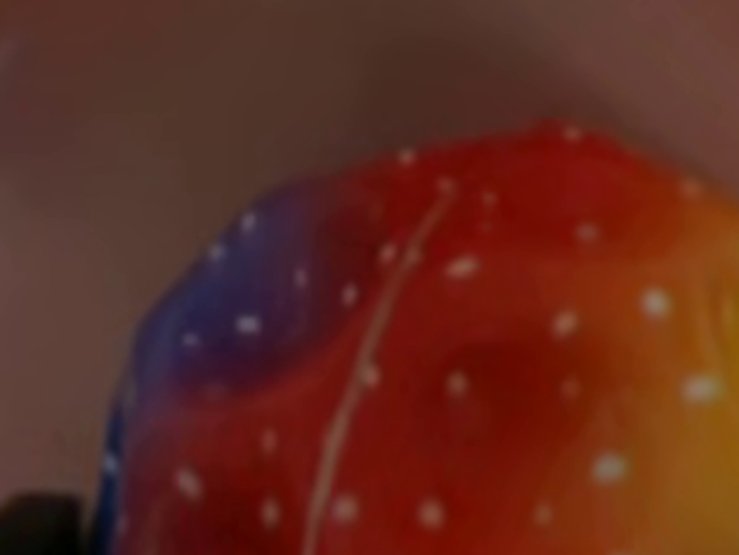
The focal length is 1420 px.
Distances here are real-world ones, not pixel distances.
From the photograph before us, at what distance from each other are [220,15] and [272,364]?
0.048 meters

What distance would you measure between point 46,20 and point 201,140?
0.018 meters

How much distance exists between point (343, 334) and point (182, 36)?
4.9cm

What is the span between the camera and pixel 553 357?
0.289ft

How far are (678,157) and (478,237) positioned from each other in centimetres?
3.8

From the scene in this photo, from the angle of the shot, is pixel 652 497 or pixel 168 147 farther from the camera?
pixel 168 147

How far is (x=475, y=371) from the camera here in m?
0.089

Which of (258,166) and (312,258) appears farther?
(258,166)

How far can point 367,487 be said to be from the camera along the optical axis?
86mm

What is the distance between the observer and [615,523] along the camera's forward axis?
0.084 metres

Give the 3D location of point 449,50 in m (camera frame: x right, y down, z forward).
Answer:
(0.007, -0.020, 0.127)

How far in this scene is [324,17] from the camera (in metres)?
0.128

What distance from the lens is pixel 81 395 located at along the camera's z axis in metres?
0.141

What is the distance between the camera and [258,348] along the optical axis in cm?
9.4

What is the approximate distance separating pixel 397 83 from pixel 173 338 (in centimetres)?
3.9

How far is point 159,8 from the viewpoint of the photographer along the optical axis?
131mm

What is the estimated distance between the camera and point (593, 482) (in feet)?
0.277

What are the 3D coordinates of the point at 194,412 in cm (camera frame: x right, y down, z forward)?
(-1.1, 0.9, 9.4)

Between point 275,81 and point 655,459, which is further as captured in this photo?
point 275,81

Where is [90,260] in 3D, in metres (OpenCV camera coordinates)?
(-0.026, -0.002, 0.137)
